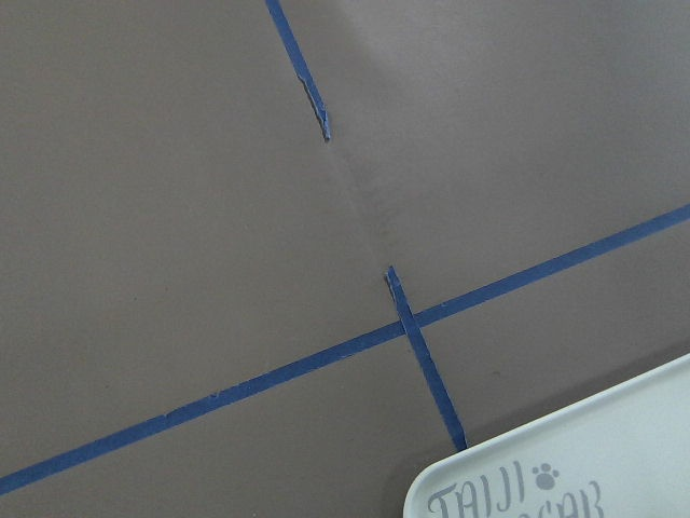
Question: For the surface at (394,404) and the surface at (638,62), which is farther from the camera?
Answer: the surface at (638,62)

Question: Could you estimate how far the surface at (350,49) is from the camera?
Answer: 390 mm

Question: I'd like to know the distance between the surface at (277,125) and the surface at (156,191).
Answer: 99 mm

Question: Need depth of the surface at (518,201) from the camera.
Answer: 363 mm

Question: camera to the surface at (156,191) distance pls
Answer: 354 mm

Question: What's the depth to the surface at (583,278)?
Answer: 350 mm

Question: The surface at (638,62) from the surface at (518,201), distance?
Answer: 162 mm

